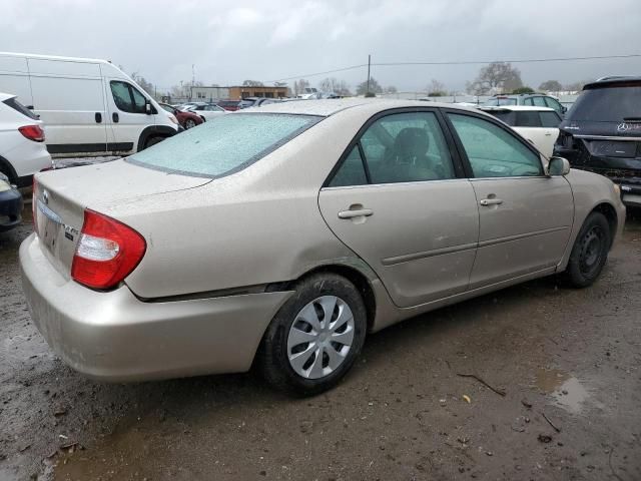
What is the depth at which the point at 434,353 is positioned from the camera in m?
3.40

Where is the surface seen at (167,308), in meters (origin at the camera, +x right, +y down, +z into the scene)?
(-0.64, 0.28, 2.29)

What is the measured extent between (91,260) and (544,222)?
302 cm

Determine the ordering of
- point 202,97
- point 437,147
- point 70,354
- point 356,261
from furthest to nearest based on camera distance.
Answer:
point 202,97 > point 437,147 > point 356,261 > point 70,354

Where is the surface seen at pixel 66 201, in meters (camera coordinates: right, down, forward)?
(-1.18, -0.18, 2.54)

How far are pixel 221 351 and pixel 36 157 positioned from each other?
18.2 ft

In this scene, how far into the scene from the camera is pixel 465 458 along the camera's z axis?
2.41 metres

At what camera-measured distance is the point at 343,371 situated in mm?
2949

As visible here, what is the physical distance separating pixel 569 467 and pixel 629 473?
0.24 metres

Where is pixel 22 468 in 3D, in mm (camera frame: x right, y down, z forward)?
(-1266, 968, 2322)

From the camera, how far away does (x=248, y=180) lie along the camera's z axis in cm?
258

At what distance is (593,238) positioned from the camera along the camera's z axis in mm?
4500

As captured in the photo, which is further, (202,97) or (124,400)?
(202,97)

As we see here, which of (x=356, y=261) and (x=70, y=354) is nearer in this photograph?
(x=70, y=354)

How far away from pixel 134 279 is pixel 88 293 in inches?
9.7

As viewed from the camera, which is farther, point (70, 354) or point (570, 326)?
point (570, 326)

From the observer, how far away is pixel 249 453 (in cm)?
243

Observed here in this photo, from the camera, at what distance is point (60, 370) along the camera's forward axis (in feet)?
10.3

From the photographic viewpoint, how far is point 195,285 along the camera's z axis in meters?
2.32

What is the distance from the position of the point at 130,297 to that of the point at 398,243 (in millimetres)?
1434

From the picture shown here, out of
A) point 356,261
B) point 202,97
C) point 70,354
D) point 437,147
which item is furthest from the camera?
point 202,97

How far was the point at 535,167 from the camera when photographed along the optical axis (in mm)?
3938

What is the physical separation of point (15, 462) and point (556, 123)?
1101 centimetres
